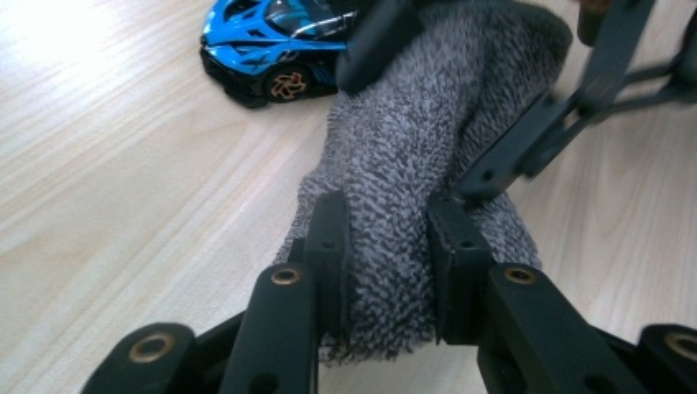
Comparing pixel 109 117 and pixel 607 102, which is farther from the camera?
pixel 109 117

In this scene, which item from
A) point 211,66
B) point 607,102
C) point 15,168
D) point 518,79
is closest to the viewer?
point 607,102

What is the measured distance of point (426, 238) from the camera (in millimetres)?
86

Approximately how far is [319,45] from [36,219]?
13.2 cm

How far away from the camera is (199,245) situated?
13.6 cm

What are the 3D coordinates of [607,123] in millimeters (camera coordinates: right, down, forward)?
(154, -44, 210)

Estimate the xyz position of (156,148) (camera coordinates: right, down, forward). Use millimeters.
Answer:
(-83, -21, 153)

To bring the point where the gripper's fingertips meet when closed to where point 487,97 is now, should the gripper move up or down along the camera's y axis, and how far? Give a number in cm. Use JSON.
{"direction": "up", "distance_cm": 4.1}

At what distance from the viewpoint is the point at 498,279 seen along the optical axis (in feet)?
0.220

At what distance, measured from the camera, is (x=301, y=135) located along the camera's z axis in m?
0.169

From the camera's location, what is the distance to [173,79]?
0.172 meters

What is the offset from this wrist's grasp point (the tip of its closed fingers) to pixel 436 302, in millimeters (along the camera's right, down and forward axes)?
(10, 17, -33)

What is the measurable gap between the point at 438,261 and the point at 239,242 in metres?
0.087

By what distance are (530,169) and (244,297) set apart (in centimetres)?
10.3

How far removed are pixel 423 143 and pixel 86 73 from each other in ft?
0.541

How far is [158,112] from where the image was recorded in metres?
0.162

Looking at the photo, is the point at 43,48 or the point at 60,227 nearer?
the point at 60,227

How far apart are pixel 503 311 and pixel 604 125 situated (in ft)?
0.665

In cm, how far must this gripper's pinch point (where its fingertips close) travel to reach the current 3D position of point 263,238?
5.2

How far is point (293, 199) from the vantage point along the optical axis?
0.500ft

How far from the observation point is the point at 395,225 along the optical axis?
86 mm

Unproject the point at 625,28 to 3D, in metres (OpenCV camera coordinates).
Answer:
(0.075, -0.046, 0.096)

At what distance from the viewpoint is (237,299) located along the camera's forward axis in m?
0.129

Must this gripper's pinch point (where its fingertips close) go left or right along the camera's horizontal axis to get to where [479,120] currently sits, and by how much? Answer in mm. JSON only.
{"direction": "right", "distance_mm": 34}

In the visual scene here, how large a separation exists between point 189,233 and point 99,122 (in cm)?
6.9

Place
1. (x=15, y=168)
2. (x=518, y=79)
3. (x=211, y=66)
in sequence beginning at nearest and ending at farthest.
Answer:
(x=518, y=79) < (x=15, y=168) < (x=211, y=66)

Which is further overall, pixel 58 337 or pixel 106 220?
pixel 106 220
